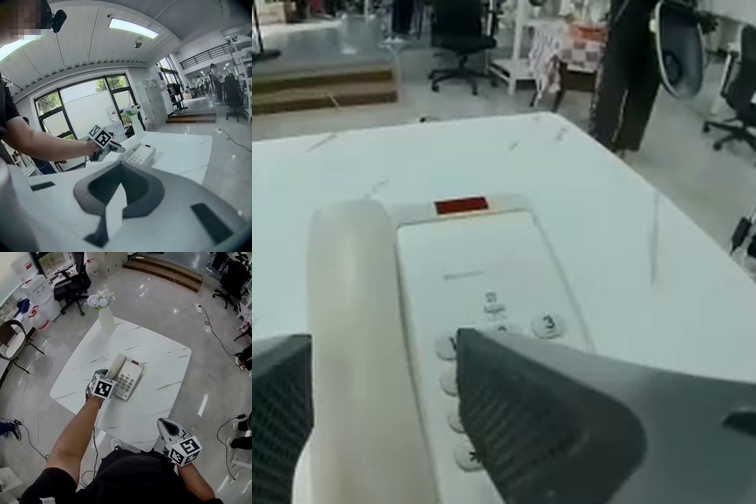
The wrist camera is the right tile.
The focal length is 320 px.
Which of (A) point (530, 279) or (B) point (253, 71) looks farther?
(B) point (253, 71)

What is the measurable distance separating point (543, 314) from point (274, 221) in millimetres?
269

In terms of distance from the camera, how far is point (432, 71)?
9.546ft

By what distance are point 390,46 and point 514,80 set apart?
1.526 metres

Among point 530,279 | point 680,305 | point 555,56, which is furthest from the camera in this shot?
point 555,56

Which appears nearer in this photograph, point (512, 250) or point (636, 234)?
point (512, 250)

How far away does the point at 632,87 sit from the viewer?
176.9 centimetres

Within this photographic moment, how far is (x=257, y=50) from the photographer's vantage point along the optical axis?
2.459 meters

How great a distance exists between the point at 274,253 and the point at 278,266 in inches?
0.72

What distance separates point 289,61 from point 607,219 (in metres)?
3.475

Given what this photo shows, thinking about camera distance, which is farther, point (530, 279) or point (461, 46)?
point (461, 46)

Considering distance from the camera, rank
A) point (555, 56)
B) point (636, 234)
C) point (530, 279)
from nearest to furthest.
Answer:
point (530, 279), point (636, 234), point (555, 56)

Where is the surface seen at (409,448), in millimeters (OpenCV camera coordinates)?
(-35, 89, 133)

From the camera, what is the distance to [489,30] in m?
2.701

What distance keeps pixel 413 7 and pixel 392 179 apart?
3.976 metres

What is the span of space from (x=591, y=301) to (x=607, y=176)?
210mm

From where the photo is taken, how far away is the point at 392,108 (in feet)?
7.454

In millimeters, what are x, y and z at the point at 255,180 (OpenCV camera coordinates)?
(-298, -79, 308)

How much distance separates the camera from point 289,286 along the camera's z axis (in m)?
0.232

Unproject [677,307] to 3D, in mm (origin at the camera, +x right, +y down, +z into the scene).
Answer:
(156, 52, 300)

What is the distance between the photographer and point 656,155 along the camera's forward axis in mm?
2330

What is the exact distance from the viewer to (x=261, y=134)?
172.5 cm

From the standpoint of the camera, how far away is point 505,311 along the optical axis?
0.204 m
